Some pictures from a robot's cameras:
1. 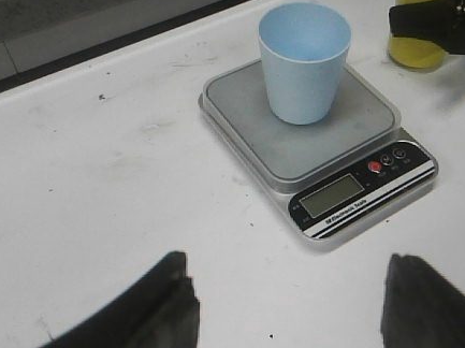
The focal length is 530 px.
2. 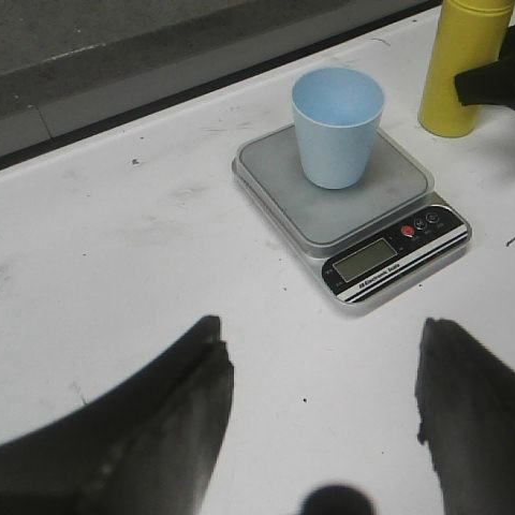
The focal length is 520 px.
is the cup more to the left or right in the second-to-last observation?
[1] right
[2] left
[1] right
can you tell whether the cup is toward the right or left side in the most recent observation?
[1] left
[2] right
[2] right
